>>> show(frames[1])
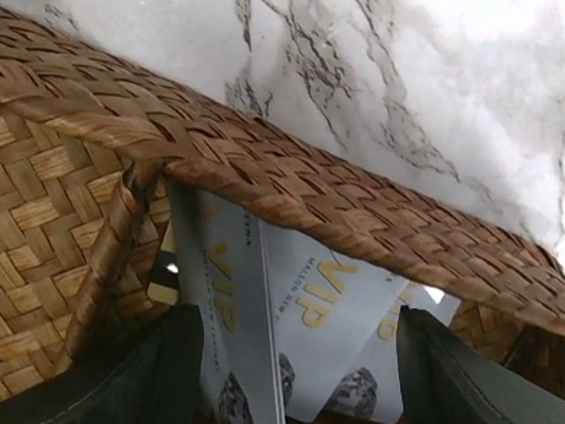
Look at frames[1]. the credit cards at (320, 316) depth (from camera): 19 centimeters
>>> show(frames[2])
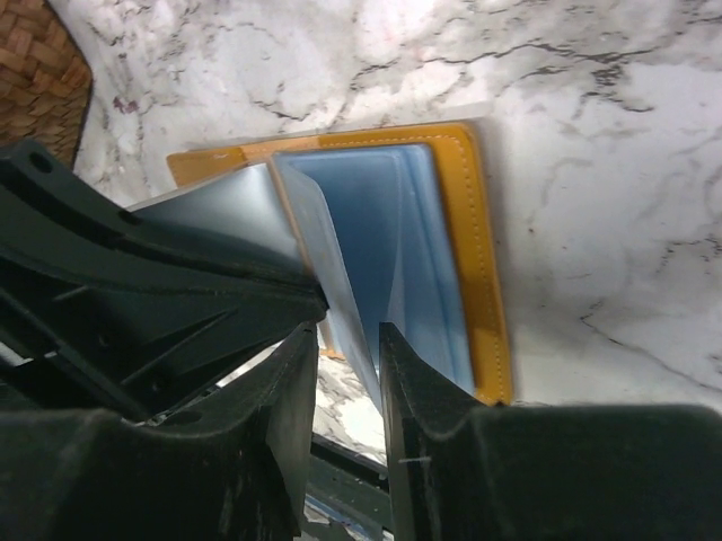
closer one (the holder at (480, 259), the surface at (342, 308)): the holder at (480, 259)
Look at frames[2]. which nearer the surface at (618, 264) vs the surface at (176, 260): the surface at (618, 264)
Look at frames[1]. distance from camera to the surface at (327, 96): 18 centimeters
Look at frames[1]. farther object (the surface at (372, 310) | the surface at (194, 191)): the surface at (372, 310)
